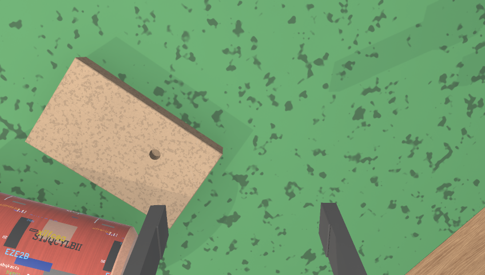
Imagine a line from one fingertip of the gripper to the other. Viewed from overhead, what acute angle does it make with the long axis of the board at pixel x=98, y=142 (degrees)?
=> Approx. 36°.
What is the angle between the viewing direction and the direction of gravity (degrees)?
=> Approx. 13°.
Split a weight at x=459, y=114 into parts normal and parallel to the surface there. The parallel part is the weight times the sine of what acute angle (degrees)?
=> Approx. 0°.
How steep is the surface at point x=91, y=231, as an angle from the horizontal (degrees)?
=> Approx. 76°.
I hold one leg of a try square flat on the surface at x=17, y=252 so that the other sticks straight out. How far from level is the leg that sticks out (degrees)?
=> Approx. 52°.
